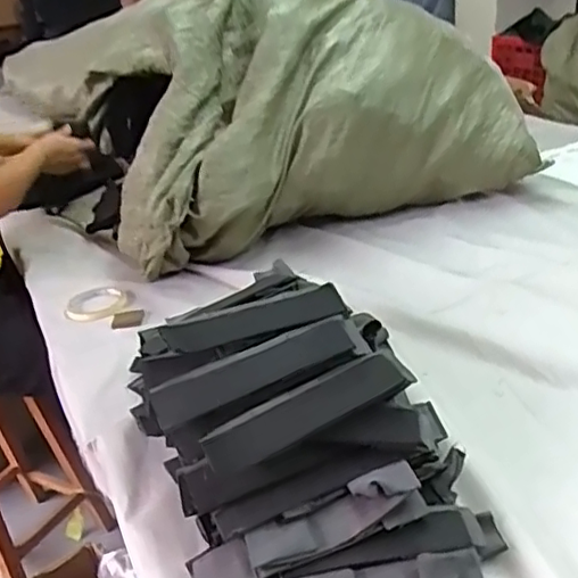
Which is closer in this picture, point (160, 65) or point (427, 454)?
point (427, 454)

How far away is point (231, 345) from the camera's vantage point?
61.3cm

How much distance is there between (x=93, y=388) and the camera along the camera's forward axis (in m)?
0.92

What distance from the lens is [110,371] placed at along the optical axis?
2.968 feet

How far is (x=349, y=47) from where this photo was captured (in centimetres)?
111.4

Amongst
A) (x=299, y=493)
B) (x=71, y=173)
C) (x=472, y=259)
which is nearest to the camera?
(x=299, y=493)

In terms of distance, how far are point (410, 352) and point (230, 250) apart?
41.3 centimetres

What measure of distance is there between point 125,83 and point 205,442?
3.747 feet

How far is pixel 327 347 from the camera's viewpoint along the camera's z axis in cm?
59.6

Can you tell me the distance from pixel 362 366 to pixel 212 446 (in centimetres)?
14.9

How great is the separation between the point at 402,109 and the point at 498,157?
20.2 centimetres

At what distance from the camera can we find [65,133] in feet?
4.43

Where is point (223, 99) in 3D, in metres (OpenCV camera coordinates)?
(-0.109, -0.317, 1.157)

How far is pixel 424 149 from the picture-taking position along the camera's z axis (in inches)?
45.50

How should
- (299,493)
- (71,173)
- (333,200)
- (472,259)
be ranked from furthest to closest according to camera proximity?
(71,173) > (333,200) > (472,259) > (299,493)

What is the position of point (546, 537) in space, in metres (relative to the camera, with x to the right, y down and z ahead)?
(0.217, 0.209, 0.547)

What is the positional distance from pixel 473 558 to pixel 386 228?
73.6cm

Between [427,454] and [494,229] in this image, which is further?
[494,229]

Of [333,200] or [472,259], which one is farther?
[333,200]

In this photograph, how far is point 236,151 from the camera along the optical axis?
102.7cm

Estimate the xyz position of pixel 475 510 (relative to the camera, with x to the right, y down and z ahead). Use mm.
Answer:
(164, 195, 574)

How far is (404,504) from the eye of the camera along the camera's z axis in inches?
20.61

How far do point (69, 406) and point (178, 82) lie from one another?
531mm
